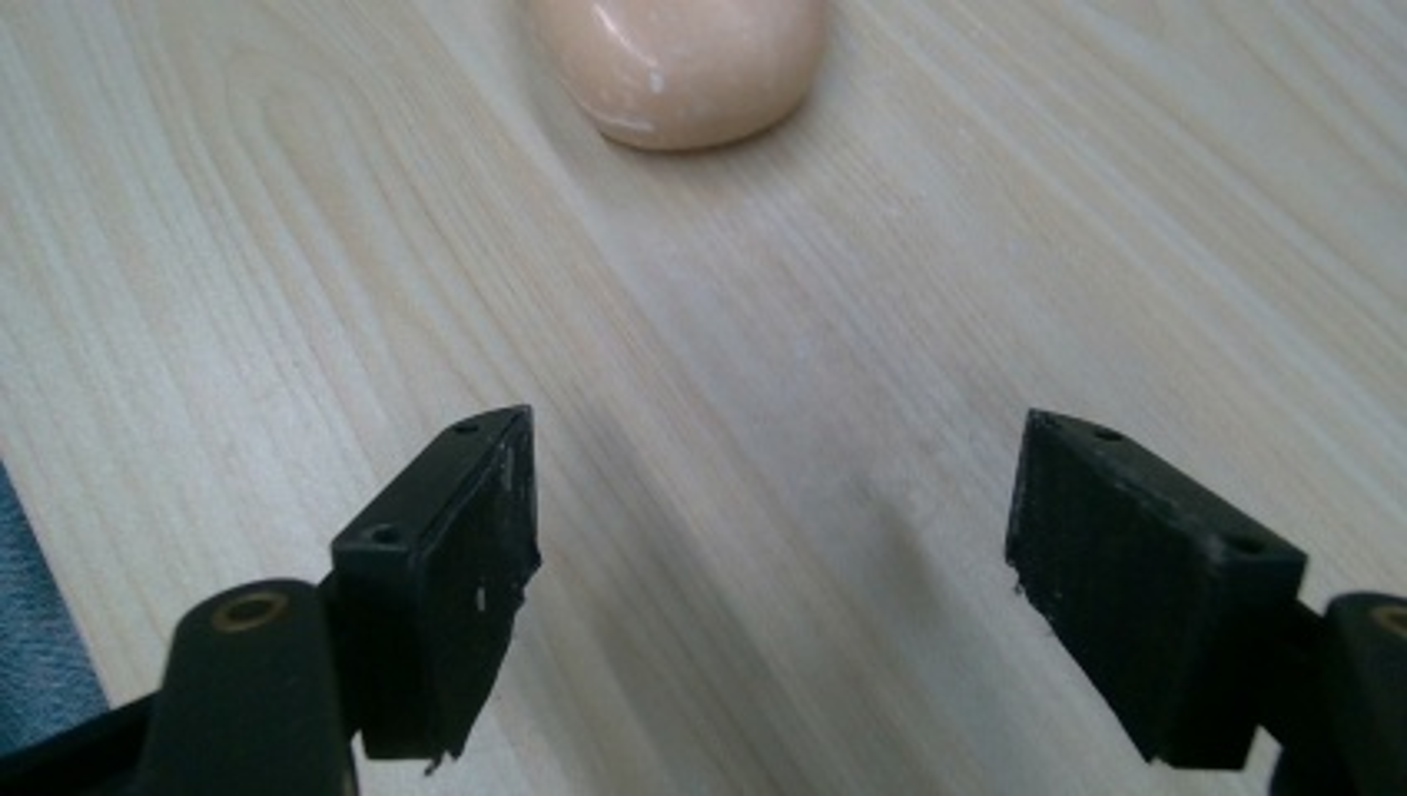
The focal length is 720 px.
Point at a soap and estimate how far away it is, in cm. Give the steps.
Position in the image: (678, 54)
Opposite edges: (565, 76), (814, 76)
Apparent span = 814 - 565 = 249 px
Physical span: about 4.8 cm
Distance from the camera = focal length * physical span / apparent span = 720 * 4.8 / 249 = 13.9 cm
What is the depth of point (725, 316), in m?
0.136
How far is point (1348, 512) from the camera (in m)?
0.127
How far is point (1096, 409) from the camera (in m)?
0.132
